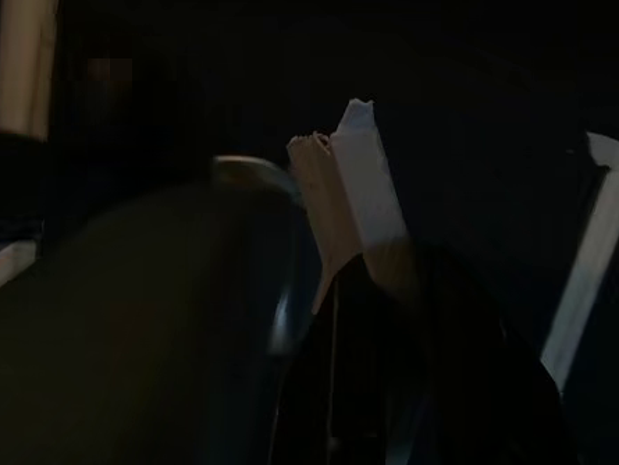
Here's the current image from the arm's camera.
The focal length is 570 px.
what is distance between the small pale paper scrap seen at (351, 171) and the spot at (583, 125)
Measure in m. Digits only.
0.545
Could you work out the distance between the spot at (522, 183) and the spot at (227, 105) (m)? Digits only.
0.323
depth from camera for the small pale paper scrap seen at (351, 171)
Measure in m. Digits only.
0.093
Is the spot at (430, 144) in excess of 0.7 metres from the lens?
Nope
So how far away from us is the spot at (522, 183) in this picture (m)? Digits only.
0.572
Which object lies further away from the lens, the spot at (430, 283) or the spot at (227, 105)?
spot at (227, 105)
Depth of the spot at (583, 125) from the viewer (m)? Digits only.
0.552
